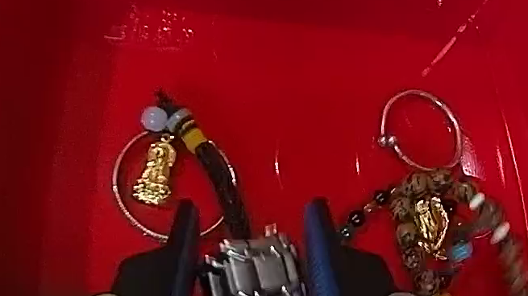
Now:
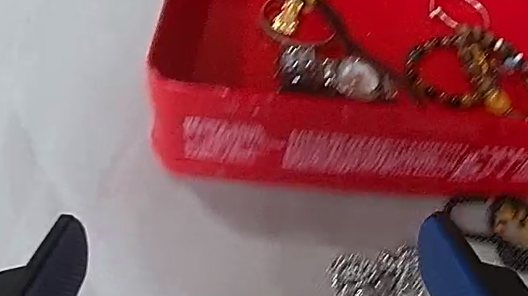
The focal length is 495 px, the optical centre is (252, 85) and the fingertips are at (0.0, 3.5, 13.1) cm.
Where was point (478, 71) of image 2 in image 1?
[425, 261]
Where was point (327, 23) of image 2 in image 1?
[212, 189]
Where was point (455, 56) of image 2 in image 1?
[399, 234]
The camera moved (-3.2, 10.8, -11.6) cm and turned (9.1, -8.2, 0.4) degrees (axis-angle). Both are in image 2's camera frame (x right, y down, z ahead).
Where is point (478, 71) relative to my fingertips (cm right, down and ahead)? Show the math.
In image 1: (425, 261)
Lens distortion: large, but it mostly cancels out here
Corrected for the turn = (425, 261) rotated by (-9.1, 8.2, -0.4) degrees = (529, 370)
Disparity in y = 370 - 71 = 299 px
Pixels from centre = 370 - 85 = 285 px
Depth = (focal length × move down - pixels from centre × move ahead) / disparity = (495 × 10.8 - 285 × (-11.6)) / 299 = (5346 - (-3306)) / 299 = 8652 / 299 = 28.9 cm
Right of the camera ≈ 14.3 cm
Down from the camera ≈ -0.9 cm
From the fingertips = (right, down, depth) - fingertips = (14.3, -0.9, 28.9) - (0.0, 3.5, 13.1) = (14.3, -4.4, 15.8) cm
Would closing now pinch that exact spot? no
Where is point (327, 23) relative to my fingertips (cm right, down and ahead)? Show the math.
In image 1: (212, 189)
Lens distortion: small
Corrected for the turn = (212, 189) rotated by (-9.1, 8.2, -0.4) degrees = (284, 275)
Disparity in y = 275 - 23 = 252 px
Pixels from centre = 275 - 85 = 190 px
Depth = (focal length × move down - pixels from centre × move ahead) / disparity = (495 × 10.8 - 190 × (-11.6)) / 252 = (5346 - (-2204)) / 252 = 7550 / 252 = 30.0 cm
Right of the camera = (x - centre x) × depth / focal length = (327 - 252) × 30.0 / 495 = 4.5 cm
Down from the camera = (y - centre y) × depth / focal length = (23 - 85) × 30.0 / 495 = -3.8 cm
From the fingertips = (right, down, depth) - fingertips = (4.5, -3.8, 30.0) - (0.0, 3.5, 13.1) = (4.5, -7.3, 16.9) cm
Would closing now pinch that exact spot? no
